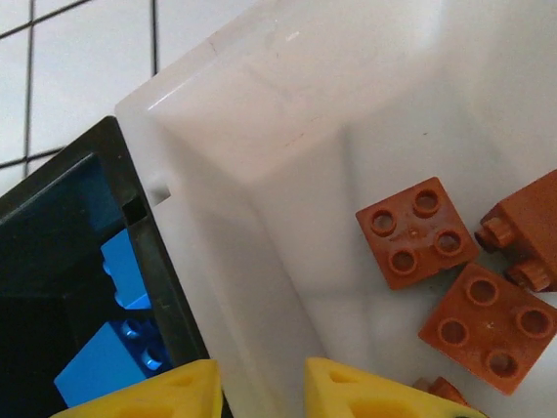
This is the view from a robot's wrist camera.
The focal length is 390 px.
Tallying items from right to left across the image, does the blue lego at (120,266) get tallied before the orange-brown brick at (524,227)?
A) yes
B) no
B)
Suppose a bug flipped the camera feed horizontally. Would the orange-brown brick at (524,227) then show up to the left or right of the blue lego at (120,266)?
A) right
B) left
B)
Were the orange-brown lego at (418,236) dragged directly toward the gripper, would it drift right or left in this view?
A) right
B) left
B)
